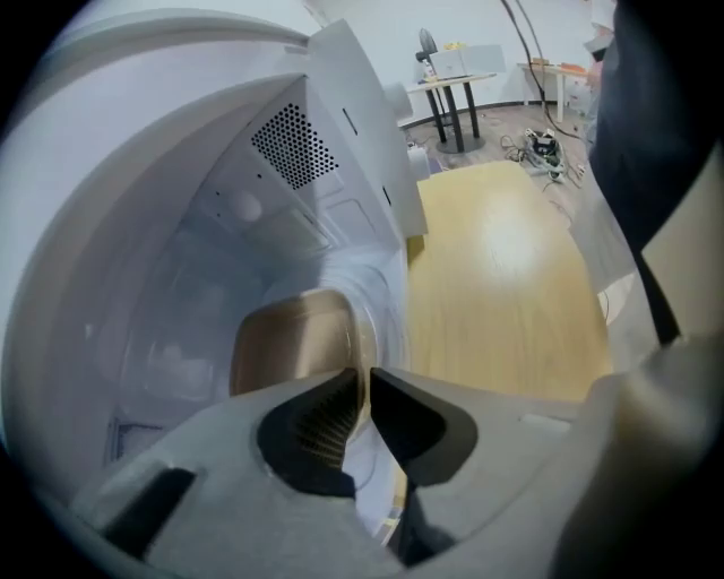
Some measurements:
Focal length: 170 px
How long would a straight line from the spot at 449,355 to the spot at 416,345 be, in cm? Estimated: 3.5 centimeters.
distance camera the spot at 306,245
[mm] Somewhere near 200 millimeters.
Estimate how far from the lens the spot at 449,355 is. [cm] I'd estimate 15.4 centimeters.
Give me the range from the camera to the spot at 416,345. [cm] That's 17.1 centimeters.
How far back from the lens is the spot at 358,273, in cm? 19.4 centimeters from the camera.
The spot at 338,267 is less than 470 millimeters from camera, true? Yes
